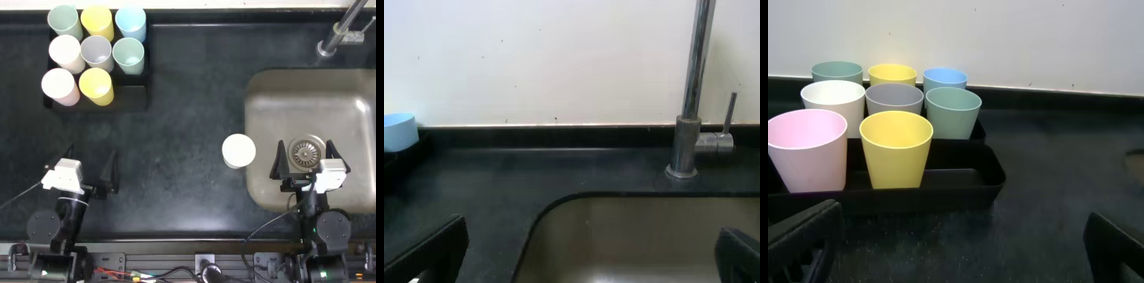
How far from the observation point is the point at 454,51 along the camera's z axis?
1.528 feet

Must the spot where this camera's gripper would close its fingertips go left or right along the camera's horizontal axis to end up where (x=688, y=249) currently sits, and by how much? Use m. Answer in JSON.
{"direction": "right", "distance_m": 0.125}

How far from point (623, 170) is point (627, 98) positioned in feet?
0.439

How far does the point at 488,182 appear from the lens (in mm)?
427

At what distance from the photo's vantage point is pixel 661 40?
413 millimetres

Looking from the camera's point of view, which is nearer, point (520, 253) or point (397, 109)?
point (520, 253)

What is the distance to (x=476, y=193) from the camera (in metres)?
0.400

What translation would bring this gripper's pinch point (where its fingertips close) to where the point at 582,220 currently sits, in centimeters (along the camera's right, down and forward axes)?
(0.6, 6.7, 23.3)

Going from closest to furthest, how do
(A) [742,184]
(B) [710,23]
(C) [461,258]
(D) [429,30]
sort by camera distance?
(C) [461,258] < (B) [710,23] < (A) [742,184] < (D) [429,30]

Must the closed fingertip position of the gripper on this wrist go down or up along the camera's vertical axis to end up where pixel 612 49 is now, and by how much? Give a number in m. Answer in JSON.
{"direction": "up", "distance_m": 0.191}

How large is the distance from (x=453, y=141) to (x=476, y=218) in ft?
0.779

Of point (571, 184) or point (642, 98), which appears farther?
point (642, 98)

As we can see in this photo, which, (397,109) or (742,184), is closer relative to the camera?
(742,184)

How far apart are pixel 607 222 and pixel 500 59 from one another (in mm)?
330

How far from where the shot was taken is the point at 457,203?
15.13 inches

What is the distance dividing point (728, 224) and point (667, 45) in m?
0.288

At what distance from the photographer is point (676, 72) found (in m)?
0.431

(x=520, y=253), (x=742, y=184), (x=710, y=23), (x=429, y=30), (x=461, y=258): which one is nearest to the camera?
(x=461, y=258)

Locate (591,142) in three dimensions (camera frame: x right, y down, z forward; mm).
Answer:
(40, 2, 496)

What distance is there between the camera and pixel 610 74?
1.469 feet

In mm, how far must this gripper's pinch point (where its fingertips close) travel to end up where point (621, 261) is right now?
205

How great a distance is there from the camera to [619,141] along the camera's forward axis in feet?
1.596

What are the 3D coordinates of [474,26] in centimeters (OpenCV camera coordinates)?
(-16.2, -19.2, 44.2)

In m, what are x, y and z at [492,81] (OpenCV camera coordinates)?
(-0.144, -0.109, 0.481)

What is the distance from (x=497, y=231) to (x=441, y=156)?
0.851 feet

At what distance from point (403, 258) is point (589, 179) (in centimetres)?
34.4

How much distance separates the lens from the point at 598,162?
450mm
